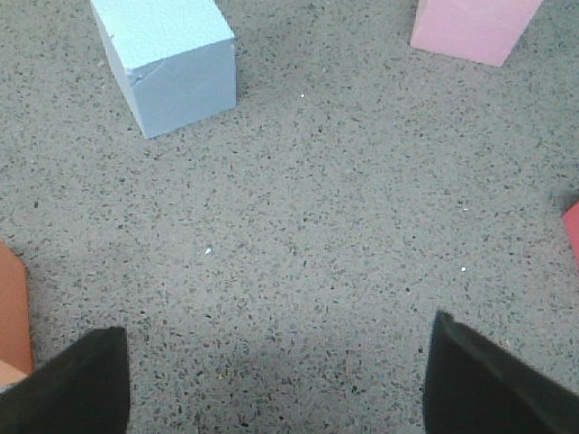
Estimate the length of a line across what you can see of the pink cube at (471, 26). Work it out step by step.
Real size ≈ 6.7 cm
Edges: (414, 26), (526, 26)
Apparent size = 526 - 414 = 112 px
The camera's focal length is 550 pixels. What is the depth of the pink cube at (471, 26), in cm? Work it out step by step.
Depth = focal length * real size / apparent size = 550 * 6.7 / 112 = 32.9 cm
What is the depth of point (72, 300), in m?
0.286
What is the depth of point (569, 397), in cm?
8.0
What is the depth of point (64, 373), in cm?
8.9
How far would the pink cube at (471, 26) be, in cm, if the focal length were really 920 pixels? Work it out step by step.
Depth = focal length * real size / apparent size = 920 * 6.7 / 112 = 55.0 cm
